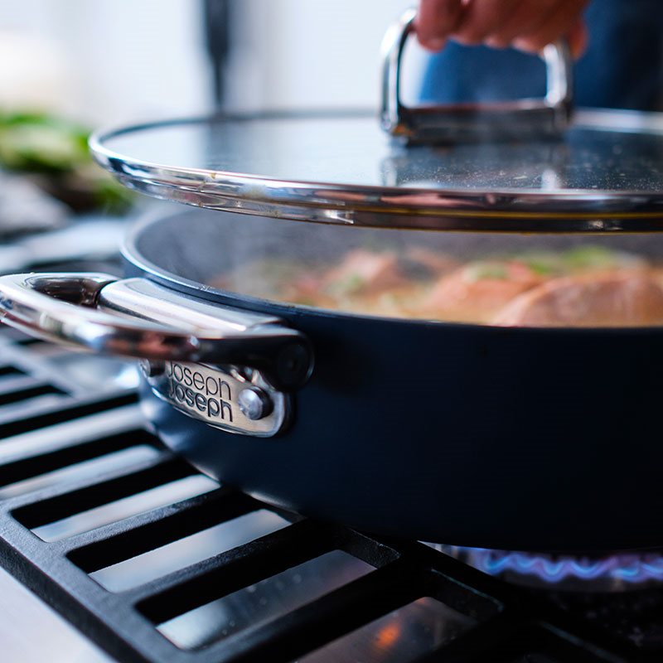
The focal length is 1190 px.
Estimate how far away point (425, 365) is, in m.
0.467
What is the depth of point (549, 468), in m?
0.474
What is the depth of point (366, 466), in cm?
48.9
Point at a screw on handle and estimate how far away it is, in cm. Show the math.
Location: (475, 113)
Endpoints: (382, 97), (569, 108)
Size in the image = √((569 - 382)² + (108 - 97)²) = 187 px
True size ≈ 9.8 cm
Depth = focal length × true size / size in the image = 1190 × 9.8 / 187 = 62.4 cm
